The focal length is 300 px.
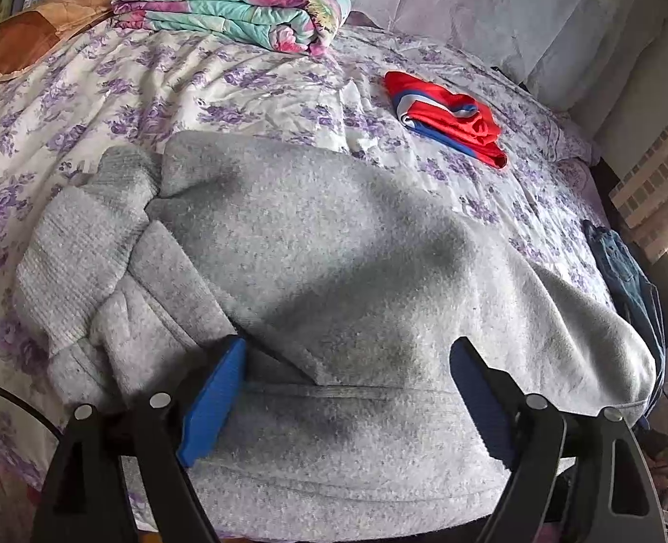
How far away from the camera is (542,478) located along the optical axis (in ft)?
0.132

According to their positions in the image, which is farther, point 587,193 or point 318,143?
point 587,193

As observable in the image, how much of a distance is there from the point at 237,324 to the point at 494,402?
0.096m

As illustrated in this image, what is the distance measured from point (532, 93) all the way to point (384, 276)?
994 mm

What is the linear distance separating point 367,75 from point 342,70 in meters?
0.056

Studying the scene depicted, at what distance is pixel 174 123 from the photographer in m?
0.201

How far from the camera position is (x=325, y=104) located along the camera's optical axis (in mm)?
309

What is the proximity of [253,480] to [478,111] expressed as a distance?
59.0cm

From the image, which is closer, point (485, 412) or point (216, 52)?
point (485, 412)

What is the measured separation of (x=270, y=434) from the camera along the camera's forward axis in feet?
0.316

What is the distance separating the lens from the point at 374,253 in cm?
14.1

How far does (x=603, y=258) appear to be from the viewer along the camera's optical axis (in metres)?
0.460

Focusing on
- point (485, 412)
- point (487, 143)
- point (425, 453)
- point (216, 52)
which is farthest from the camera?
point (487, 143)

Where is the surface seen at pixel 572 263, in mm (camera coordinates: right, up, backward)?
(411, 13, -394)

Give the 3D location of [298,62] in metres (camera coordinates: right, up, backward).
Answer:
(-0.056, 0.302, -0.353)

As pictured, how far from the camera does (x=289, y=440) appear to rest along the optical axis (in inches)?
3.77

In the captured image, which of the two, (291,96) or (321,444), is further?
(291,96)

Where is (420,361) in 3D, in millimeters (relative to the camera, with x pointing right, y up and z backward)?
(35, -37, -116)

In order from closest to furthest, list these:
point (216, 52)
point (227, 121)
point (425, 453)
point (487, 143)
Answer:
1. point (425, 453)
2. point (227, 121)
3. point (216, 52)
4. point (487, 143)

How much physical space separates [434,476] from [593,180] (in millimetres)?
1079

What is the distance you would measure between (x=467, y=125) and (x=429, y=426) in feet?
1.535

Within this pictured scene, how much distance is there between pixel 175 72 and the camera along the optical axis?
0.820ft

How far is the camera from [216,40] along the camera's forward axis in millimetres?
329
